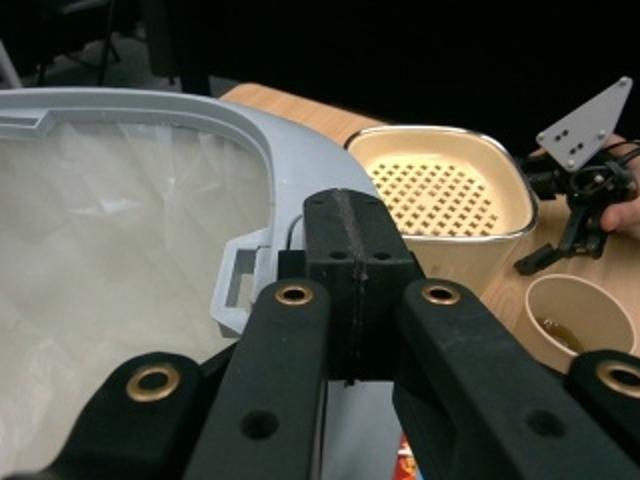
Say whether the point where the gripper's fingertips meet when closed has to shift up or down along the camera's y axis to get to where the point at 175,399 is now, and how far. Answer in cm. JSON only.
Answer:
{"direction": "down", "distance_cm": 2.6}

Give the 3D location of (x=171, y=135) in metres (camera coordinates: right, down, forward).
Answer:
(-0.063, -0.045, 0.183)

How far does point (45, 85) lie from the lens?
1.986 meters

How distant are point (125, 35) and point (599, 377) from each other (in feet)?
8.503

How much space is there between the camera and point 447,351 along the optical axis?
6.4 centimetres

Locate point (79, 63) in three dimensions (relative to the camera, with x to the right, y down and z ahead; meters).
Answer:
(-1.198, -0.880, 2.116)

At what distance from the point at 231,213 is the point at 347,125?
1.554 ft

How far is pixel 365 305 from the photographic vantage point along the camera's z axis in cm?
8.8

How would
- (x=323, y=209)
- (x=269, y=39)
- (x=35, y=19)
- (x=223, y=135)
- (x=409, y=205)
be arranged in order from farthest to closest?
1. (x=35, y=19)
2. (x=269, y=39)
3. (x=409, y=205)
4. (x=223, y=135)
5. (x=323, y=209)

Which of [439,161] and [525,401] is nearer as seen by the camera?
[525,401]

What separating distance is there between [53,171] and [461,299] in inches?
7.49

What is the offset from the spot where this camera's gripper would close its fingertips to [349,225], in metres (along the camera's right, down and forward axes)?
(0.004, 0.001, -0.006)

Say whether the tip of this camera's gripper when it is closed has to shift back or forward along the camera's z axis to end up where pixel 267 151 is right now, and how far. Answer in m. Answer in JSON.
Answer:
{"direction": "forward", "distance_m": 0.043}

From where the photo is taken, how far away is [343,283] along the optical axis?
0.086 metres

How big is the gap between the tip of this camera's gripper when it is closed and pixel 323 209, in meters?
0.005

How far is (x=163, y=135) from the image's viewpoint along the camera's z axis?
7.23 inches

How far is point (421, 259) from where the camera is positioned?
30.8cm

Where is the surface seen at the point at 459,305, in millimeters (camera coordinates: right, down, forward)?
(24, 11, 76)

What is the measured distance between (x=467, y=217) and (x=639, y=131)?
0.574 meters

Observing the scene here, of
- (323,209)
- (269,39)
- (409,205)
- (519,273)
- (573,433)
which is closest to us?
(573,433)

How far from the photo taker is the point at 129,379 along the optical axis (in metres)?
0.061

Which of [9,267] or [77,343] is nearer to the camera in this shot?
[9,267]

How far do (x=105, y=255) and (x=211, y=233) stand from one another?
0.221 ft

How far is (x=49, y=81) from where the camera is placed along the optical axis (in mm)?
1998

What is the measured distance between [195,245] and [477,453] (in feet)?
0.610

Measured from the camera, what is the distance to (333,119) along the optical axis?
647mm
